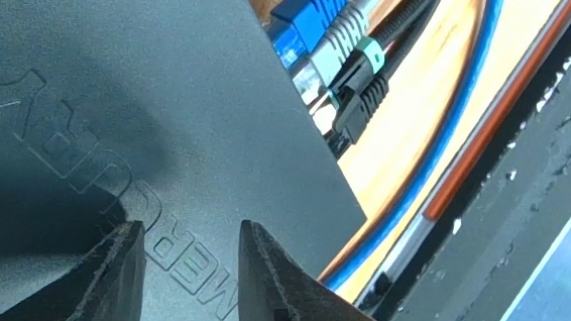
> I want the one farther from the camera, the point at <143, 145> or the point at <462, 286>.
The point at <462, 286>.
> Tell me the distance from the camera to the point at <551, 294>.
18.4 inches.
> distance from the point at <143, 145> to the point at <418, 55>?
5.7 inches.
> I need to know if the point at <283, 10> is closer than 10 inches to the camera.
Yes.
